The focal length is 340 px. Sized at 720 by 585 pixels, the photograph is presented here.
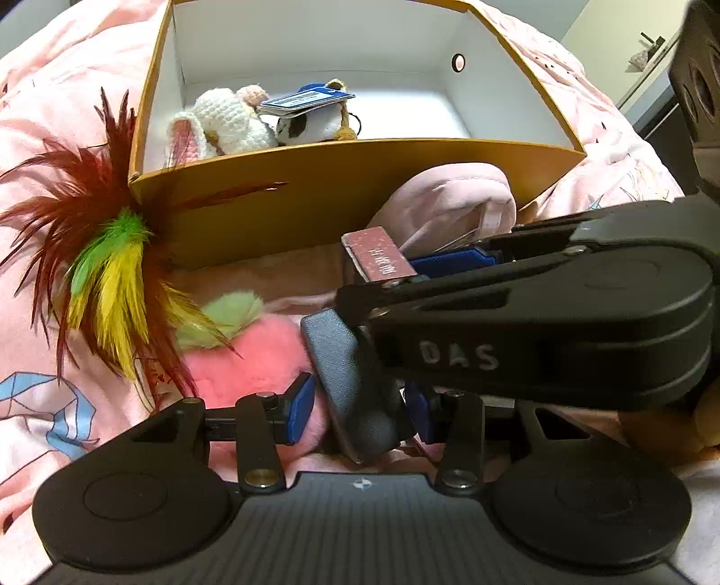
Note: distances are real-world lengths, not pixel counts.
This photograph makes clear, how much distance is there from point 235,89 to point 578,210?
0.345 meters

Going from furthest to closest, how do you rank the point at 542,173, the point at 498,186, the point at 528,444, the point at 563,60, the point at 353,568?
1. the point at 563,60
2. the point at 542,173
3. the point at 498,186
4. the point at 528,444
5. the point at 353,568

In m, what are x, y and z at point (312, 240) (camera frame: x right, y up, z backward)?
(-0.035, 0.043, -0.236)

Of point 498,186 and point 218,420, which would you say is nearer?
point 218,420

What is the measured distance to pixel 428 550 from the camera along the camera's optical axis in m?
0.043

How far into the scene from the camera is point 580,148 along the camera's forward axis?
202mm

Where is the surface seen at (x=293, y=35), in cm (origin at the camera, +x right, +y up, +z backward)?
(-6.7, 26.0, -24.9)

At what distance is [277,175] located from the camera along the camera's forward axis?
0.153m

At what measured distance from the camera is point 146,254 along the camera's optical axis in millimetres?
136

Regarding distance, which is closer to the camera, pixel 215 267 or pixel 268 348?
pixel 268 348

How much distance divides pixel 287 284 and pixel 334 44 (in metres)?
0.261

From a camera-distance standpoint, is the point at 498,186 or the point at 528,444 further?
the point at 498,186

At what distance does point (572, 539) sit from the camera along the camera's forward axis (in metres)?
0.037

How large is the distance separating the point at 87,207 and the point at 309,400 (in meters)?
0.152

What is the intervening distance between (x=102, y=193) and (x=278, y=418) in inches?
5.81

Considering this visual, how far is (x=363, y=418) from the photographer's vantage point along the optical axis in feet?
0.463

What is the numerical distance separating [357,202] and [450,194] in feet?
0.205

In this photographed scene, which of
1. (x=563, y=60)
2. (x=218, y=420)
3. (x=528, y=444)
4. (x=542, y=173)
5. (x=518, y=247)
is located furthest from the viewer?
(x=563, y=60)

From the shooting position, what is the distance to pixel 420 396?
0.110 metres

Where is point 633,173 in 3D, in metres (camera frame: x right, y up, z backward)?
(0.268, 0.126, -0.231)

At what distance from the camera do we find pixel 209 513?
47mm

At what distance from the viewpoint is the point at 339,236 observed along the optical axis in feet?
0.794
